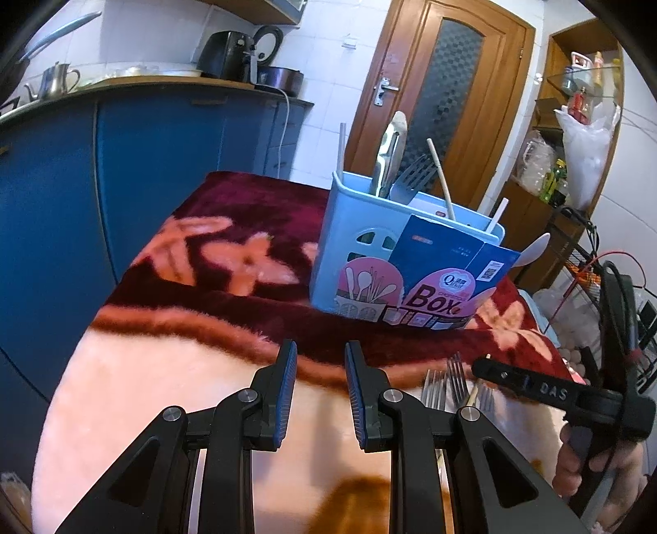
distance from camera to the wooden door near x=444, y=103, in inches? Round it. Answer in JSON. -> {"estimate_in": 40}
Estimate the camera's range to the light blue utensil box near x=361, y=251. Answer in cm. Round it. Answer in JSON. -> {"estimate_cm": 18}
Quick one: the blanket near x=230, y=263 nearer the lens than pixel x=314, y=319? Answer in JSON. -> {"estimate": false}
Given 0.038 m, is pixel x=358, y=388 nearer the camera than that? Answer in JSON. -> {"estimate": false}
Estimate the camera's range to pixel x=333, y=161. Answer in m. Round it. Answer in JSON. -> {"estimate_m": 1.39}
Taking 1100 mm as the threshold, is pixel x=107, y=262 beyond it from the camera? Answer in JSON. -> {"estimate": false}
